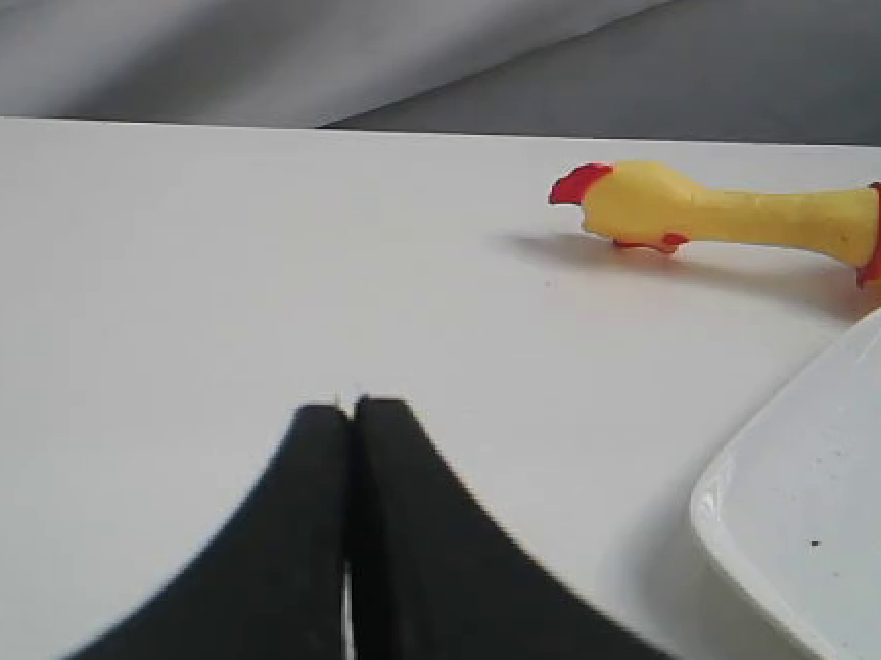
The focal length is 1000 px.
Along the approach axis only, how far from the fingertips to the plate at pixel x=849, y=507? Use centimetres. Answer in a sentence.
Moving straight along its axis, the tool tip reaches the level of the plate after 22.3 cm.

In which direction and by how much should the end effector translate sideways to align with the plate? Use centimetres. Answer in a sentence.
To line the gripper up with the plate, it needs to move 18.9 cm to the right.

